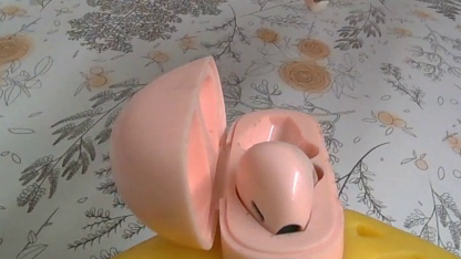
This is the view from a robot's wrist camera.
**Question:** If a zoomed-in crop is centered on the lid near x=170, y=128 and I want it on the small pale-pink plastic earbud near x=275, y=173 instead, which way do I slide the crop, left or right?
**Answer:** right

**Question:** Which way would a fan aimed from the small pale-pink plastic earbud near x=275, y=173 at the lid push the air, right or left as seen by the camera?
**Answer:** left

